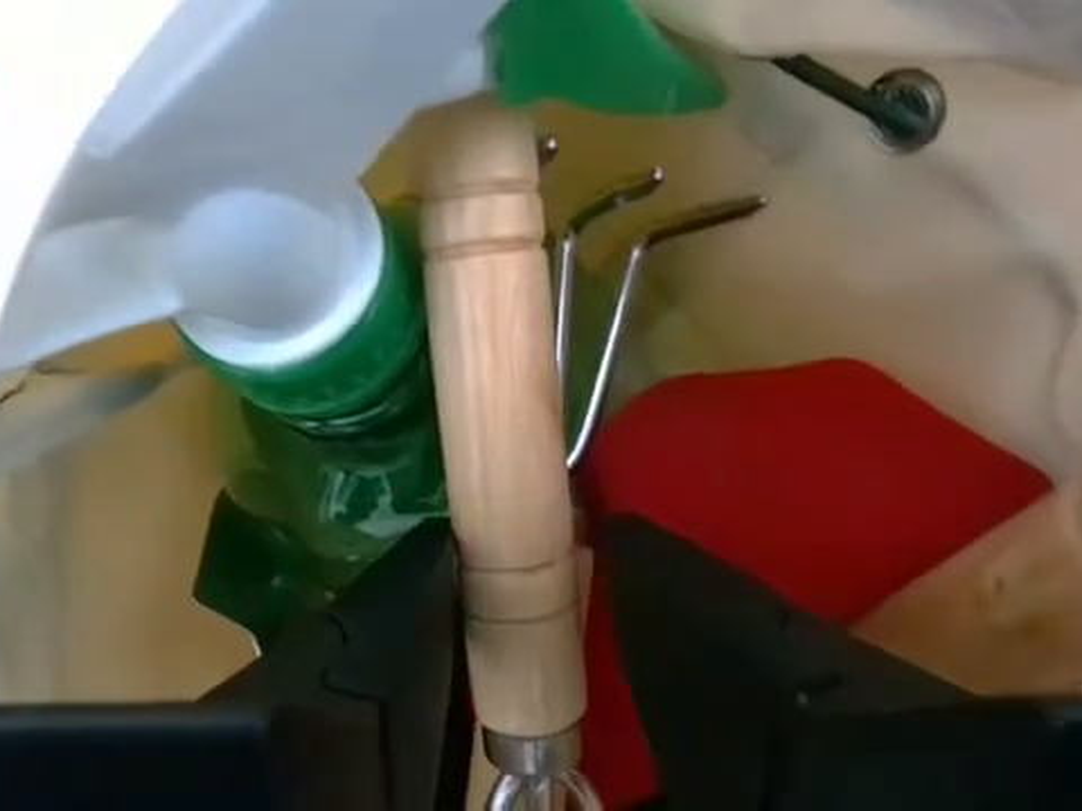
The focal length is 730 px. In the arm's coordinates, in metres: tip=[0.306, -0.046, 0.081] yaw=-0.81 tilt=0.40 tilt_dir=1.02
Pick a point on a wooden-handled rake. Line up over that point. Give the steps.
Wooden-handled rake: pixel (497, 339)
Going straight down, the gripper lands at: (524, 541)
Offset right in the picture ≈ -0.003 m
Offset up in the picture ≈ 0.028 m
Picture right, in the arm's axes = (cos(yaw), sin(yaw)) = (cos(-0.81), sin(-0.81)) = (0.689, -0.724)
Picture up, in the arm's axes = (-sin(yaw), cos(yaw)) = (0.724, 0.689)
Move = offset right · picture right + offset up · picture up = -0.003 · (0.689, -0.724) + 0.028 · (0.724, 0.689) = (0.018, 0.021) m
Target = tip + move = (0.306, -0.046) + (0.018, 0.021) = (0.324, -0.025) m
Distance to move = √(0.018² + 0.021²) = 0.028 m
Lined up to begin with (within 0.02 m)? 0.028 ≥ 0.02, so no
